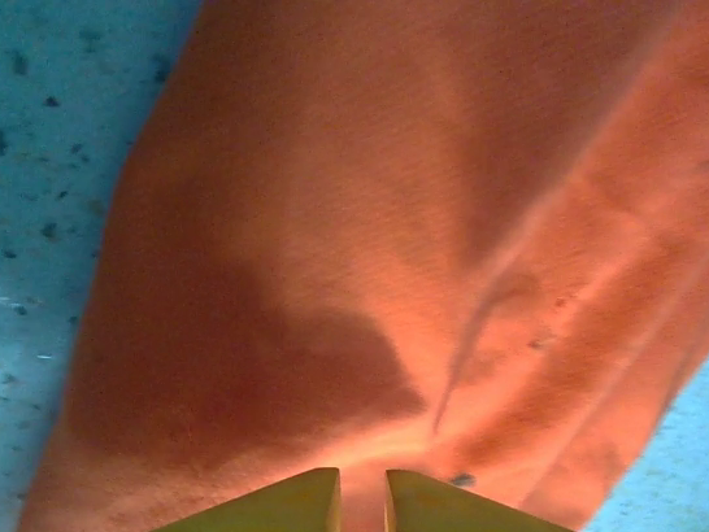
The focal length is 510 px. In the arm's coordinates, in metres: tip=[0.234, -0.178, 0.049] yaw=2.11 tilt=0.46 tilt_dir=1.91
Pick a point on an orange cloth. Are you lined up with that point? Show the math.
Orange cloth: pixel (442, 239)
Spot straight below the gripper: (304, 396)
Offset right in the picture ≈ 0.033 m
Offset up in the picture ≈ 0.032 m
Picture right, in the arm's axes = (cos(yaw), sin(yaw)) = (cos(2.11), sin(2.11)) = (-0.513, 0.858)
Picture up, in the arm's axes = (-sin(yaw), cos(yaw)) = (-0.858, -0.513)
Move = offset right × picture right + offset up × picture up = 0.033 × (-0.513, 0.858) + 0.032 × (-0.858, -0.513) = (-0.044, 0.012) m
Goal = tip + move = (0.234, -0.178) + (-0.044, 0.012) = (0.190, -0.166) m
Length of the move = √((-0.044)² + 0.012²) = 0.046 m
Lined up (within 0.02 m)? 0.046 ≥ 0.02, so no
